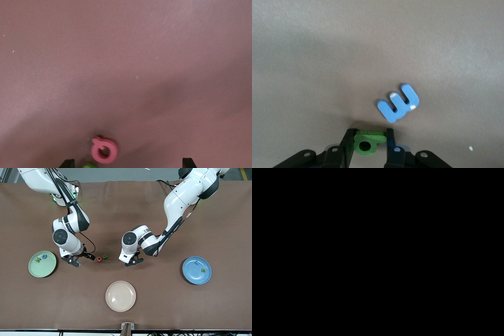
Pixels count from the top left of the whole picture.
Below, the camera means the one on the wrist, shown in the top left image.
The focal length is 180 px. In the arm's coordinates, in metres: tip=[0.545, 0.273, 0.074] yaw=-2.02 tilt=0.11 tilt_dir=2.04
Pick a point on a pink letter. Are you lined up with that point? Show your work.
Pink letter: pixel (104, 149)
Spot straight below the gripper: (135, 129)
Error right in the picture: about -0.043 m
Error up in the picture: about -0.028 m
Picture right, in the arm's axes = (cos(yaw), sin(yaw)) = (cos(-2.02), sin(-2.02)) = (-0.434, -0.901)
Picture up, in the arm's axes = (-sin(yaw), cos(yaw)) = (0.901, -0.434)
Move = error right * picture right + error up * picture up = -0.043 * (-0.434, -0.901) + (-0.028) * (0.901, -0.434) = (-0.007, 0.051) m
Goal = tip + move = (0.545, 0.273) + (-0.007, 0.051) = (0.538, 0.324) m
Distance to move = sqrt((-0.007)^2 + 0.051^2) = 0.051 m
Lined up (within 0.02 m)? 0.051 >= 0.02, so no
